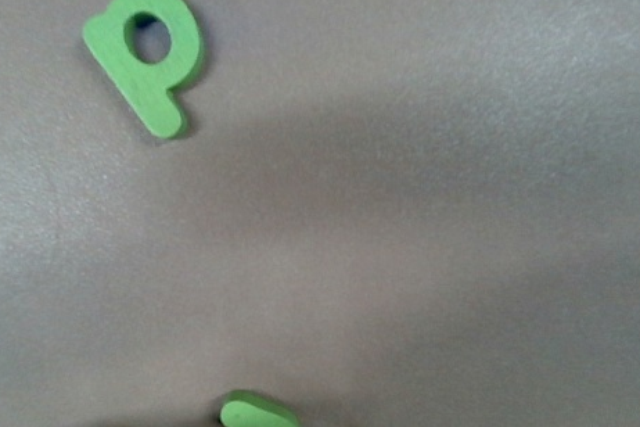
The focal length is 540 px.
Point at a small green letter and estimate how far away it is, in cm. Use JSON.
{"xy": [146, 85], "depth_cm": 12.6}
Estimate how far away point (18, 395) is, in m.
0.148
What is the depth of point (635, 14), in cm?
13.0
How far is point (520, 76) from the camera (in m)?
0.132
